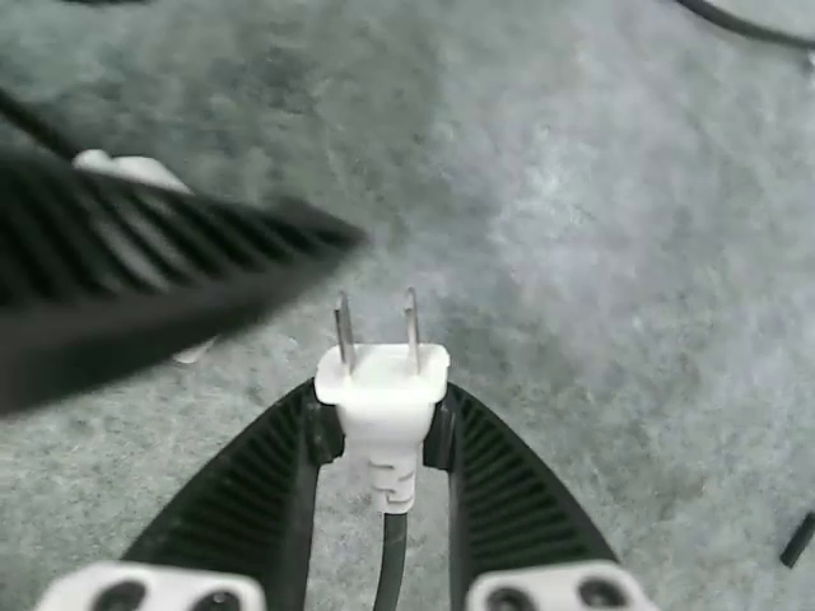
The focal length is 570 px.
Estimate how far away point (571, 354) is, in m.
0.185
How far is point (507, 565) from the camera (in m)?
0.079
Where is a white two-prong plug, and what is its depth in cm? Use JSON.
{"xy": [386, 388], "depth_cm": 11.3}
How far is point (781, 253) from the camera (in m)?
0.185
